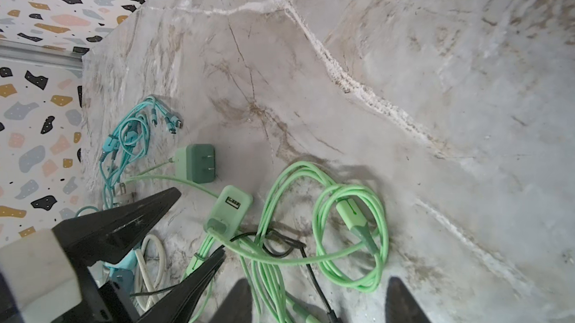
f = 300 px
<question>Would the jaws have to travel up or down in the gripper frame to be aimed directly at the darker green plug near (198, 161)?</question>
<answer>down</answer>
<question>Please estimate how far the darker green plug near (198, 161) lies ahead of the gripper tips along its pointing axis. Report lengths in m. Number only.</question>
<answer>0.211</answer>
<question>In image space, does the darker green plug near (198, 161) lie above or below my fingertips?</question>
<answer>above</answer>
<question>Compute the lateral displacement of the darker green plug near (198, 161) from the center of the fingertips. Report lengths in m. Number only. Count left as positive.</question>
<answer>0.133</answer>
